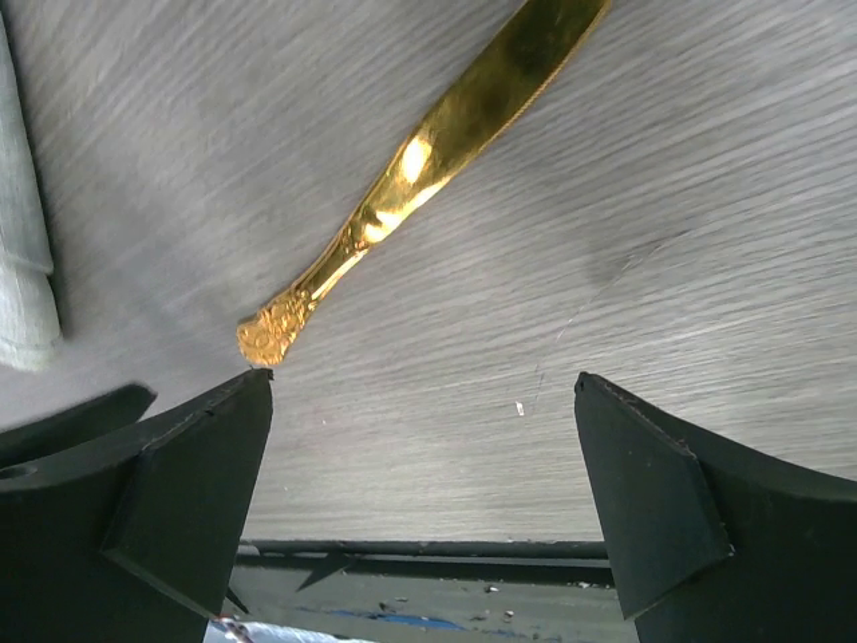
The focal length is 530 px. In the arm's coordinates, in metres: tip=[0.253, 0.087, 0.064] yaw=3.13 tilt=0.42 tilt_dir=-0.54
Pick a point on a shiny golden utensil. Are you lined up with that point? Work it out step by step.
Shiny golden utensil: pixel (542, 34)
Spot straight below the gripper: (477, 285)
Error right in the picture ≈ 0.013 m
Error up in the picture ≈ 0.082 m
Picture right, in the arm's axes = (cos(yaw), sin(yaw)) = (cos(3.13), sin(3.13)) = (-1.000, 0.012)
Picture up, in the arm's axes = (-sin(yaw), cos(yaw)) = (-0.012, -1.000)
Move = error right * picture right + error up * picture up = 0.013 * (-1.000, 0.012) + 0.082 * (-0.012, -1.000) = (-0.014, -0.082) m
Target = tip + move = (0.253, 0.087) + (-0.014, -0.082) = (0.239, 0.005) m
Distance to move = sqrt((-0.014)^2 + (-0.082)^2) = 0.083 m
Lined up (within 0.02 m)? 0.083 >= 0.02, so no
